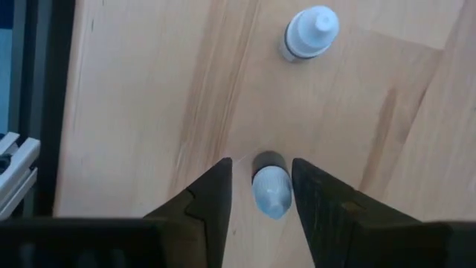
[request] Checking: how far is the dark-bodied bottle seen at (x=271, y=185) from my camera right now? (Unit: inches) Roughly is fine.
[reply] 4
